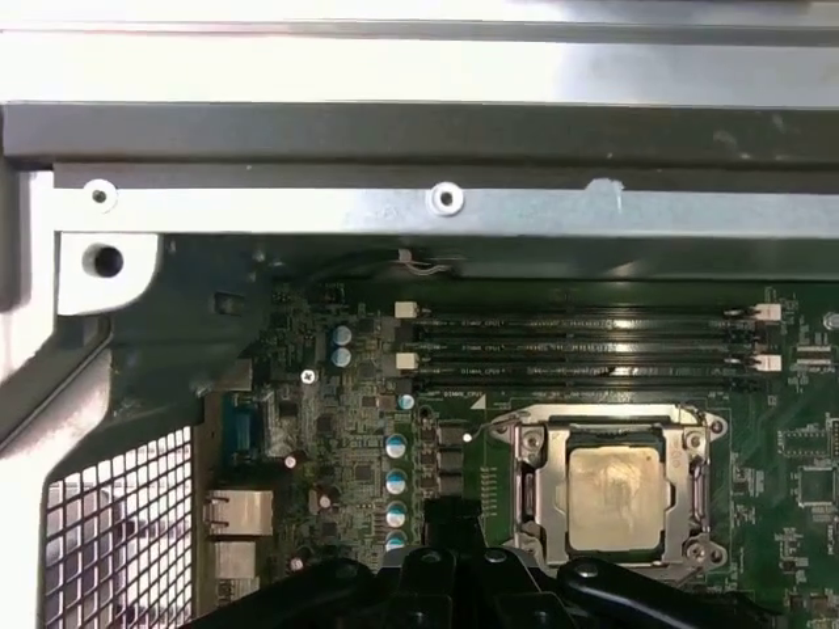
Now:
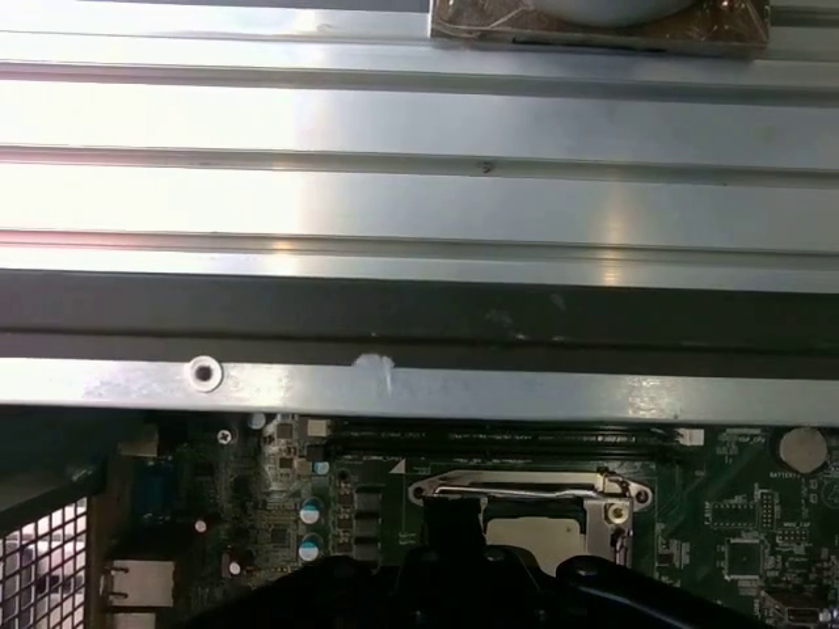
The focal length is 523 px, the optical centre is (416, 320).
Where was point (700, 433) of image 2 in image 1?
[777, 359]
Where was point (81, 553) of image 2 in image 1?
[188, 480]
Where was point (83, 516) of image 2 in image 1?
[188, 444]
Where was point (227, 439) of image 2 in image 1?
[311, 379]
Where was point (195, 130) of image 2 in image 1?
[263, 81]
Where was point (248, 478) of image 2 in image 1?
[331, 417]
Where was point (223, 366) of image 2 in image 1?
[464, 191]
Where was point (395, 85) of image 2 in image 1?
[458, 35]
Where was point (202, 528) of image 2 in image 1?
[291, 464]
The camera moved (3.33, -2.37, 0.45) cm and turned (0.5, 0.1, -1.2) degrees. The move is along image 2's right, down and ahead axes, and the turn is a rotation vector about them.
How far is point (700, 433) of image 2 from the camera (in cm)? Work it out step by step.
In image 1: (777, 359)
Lens distortion: small
With the camera's turn undone = (777, 359) rotated by (-0.5, -0.1, 1.2) degrees = (775, 371)
Shift in x = 775 − 700 = 75 px
Pixels from centre = 775 − 416 = 359 px
Depth = (focal length × move right − pixels from centre × move ahead) ÷ shift = (523 × 3.33 − 359 × 0.45) ÷ 75 = (1741.59 − 161.55) ÷ 75 = 1580.04 ÷ 75 = 21.1 cm
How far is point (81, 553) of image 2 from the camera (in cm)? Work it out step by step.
In image 1: (188, 480)
Lens distortion: small
With the camera's turn undone = (188, 480) rotated by (-0.5, -0.1, 1.2) degrees = (183, 480)
Shift in x = 183 − 81 = 102 px
Pixels from centre = 183 − 416 = -233 px
Depth = (focal length × move right − pixels from centre × move ahead) ÷ shift = (523 × 3.33 − (-233) × 0.45) ÷ 102 = (1741.59 − (-104.85)) ÷ 102 = 1846.44 ÷ 102 = 18.1 cm
